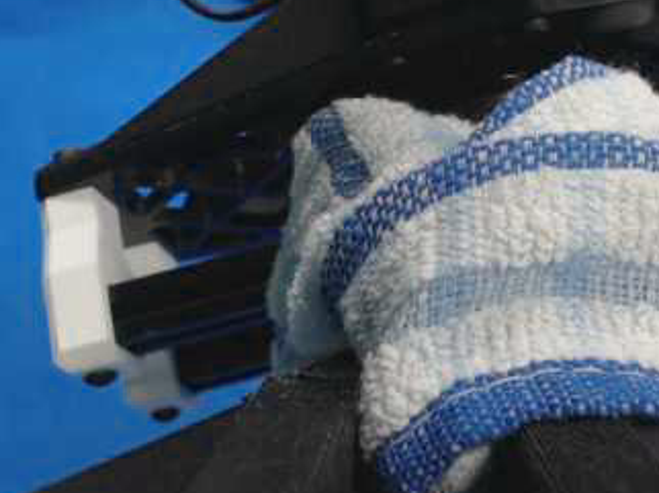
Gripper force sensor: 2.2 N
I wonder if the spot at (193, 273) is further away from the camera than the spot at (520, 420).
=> Yes.
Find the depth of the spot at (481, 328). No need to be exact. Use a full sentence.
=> In camera coordinates, the spot at (481, 328) has a depth of 0.13m.
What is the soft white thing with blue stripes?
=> A terry cloth towel
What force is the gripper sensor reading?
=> 2.2 N
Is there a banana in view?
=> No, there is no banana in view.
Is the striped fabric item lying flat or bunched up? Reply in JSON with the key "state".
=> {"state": "bunched up"}
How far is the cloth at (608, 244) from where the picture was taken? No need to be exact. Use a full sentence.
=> The estimated depth of the cloth at (608, 244) from the camera is 0.13m.
